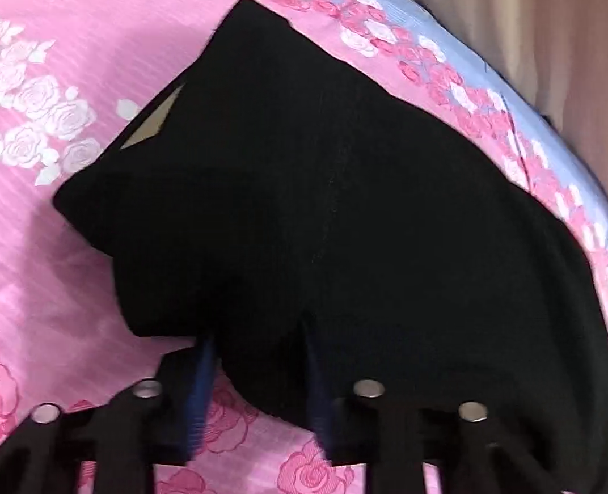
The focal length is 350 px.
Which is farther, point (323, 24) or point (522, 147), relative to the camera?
point (522, 147)

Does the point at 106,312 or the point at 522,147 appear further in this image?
the point at 522,147

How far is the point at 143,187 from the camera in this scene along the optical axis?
96mm

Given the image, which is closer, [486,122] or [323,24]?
[323,24]

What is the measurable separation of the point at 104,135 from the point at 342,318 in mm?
131

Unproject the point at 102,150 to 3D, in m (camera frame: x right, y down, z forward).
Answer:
(-0.086, -0.042, 0.128)

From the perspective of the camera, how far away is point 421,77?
0.892 ft

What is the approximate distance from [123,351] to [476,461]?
0.369ft

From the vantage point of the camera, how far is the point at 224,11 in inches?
7.75

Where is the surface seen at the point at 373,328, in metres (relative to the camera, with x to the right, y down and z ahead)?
(0.031, 0.035, 0.147)

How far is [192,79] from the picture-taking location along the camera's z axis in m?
0.119

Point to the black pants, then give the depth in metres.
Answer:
(345,232), 0.153 metres

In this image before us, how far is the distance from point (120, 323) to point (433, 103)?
27.4 centimetres

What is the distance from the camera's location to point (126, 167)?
0.097 meters

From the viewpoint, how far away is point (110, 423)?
6.0cm

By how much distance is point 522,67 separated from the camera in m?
0.342

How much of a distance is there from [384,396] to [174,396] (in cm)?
5.0

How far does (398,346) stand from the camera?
14.9cm
